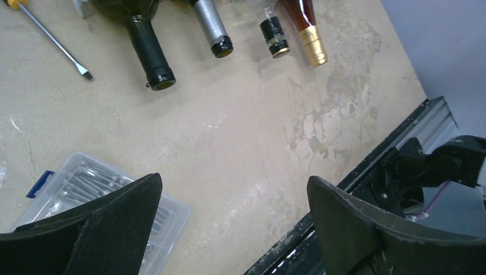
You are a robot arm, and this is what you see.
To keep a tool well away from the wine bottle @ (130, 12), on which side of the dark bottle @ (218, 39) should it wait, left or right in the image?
Right
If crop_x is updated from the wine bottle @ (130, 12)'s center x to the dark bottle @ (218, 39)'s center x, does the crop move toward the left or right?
Right
